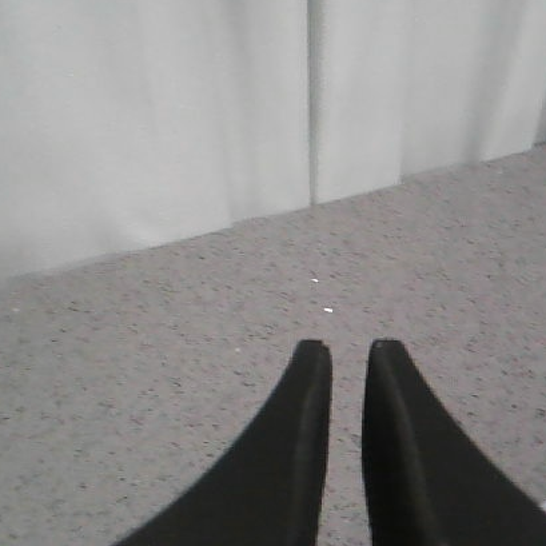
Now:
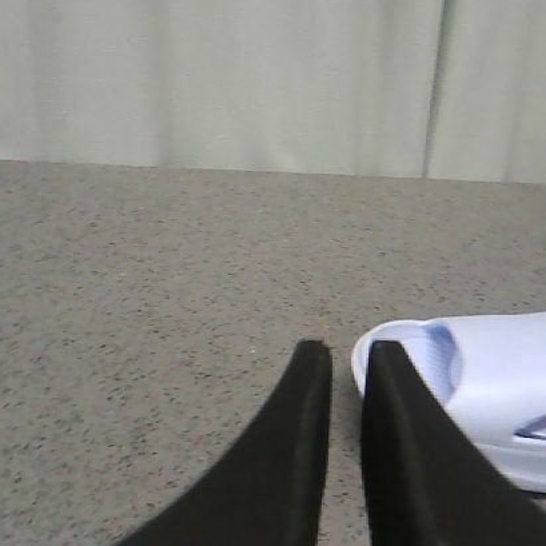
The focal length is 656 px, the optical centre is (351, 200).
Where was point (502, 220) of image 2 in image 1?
[414, 258]
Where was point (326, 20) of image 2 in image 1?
[158, 62]
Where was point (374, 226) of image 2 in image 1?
[277, 322]
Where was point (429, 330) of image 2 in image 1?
out of view
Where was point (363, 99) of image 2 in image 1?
[226, 140]
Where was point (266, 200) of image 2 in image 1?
[133, 316]
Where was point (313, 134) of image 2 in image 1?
[170, 194]
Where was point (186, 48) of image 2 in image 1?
out of view
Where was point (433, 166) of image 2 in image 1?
[322, 188]
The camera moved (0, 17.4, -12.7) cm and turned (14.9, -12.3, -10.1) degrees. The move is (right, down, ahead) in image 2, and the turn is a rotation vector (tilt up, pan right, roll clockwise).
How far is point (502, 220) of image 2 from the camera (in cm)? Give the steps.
Match in image 1: (414, 258)
Lens distortion: small
Corrected for the turn = (414, 258) rotated by (-14.9, 12.3, 10.1) degrees = (542, 470)
Disparity in y = 470 - 220 = 250 px
Pixels from centre = 470 - 200 = 270 px
Depth = (focal length * move down - pixels from centre * move ahead) / disparity = (656 * 17.4 - 270 * (-12.7)) / 250 = (11414.4 - (-3429)) / 250 = 14843.4 / 250 = 59.4 cm
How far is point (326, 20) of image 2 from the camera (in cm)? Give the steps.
Match in image 1: (158, 62)
Lens distortion: small
Corrected for the turn = (158, 62) rotated by (-14.9, 12.3, 10.1) degrees = (318, 218)
Disparity in y = 218 - 20 = 198 px
Pixels from centre = 218 - 200 = 18 px
Depth = (focal length * move down - pixels from centre * move ahead) / disparity = (656 * 17.4 - 18 * (-12.7)) / 198 = (11414.4 - (-228.6)) / 198 = 11643 / 198 = 58.8 cm
